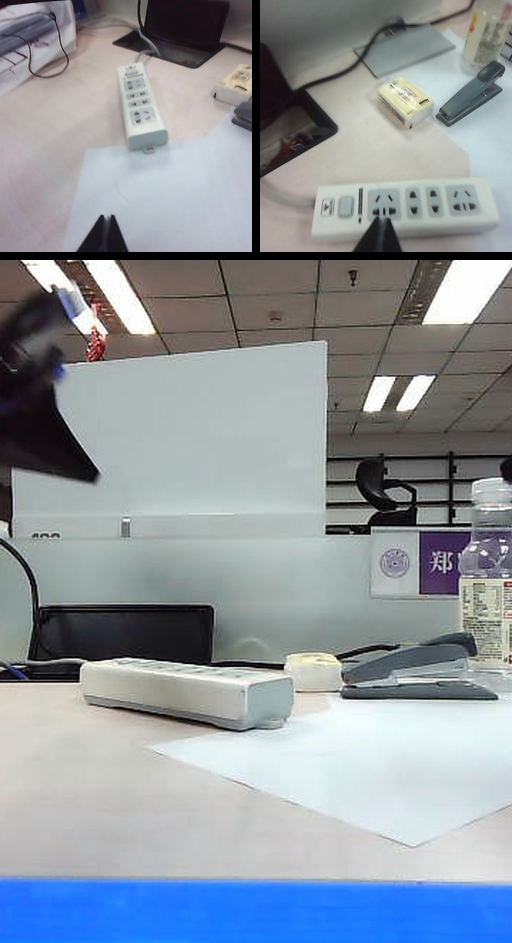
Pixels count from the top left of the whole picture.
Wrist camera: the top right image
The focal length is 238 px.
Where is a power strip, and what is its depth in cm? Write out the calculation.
Position in the image: (403, 208)
Endpoints: (313, 214), (495, 204)
Apparent span = √((495 - 313)² + (214 - 204)²) = 182 px
Physical span ≈ 19.5 cm
Depth = focal length × physical span / apparent span = 238 × 19.5 / 182 = 25.5 cm
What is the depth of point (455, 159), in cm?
33.3
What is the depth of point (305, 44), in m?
0.393
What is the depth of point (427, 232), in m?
0.257
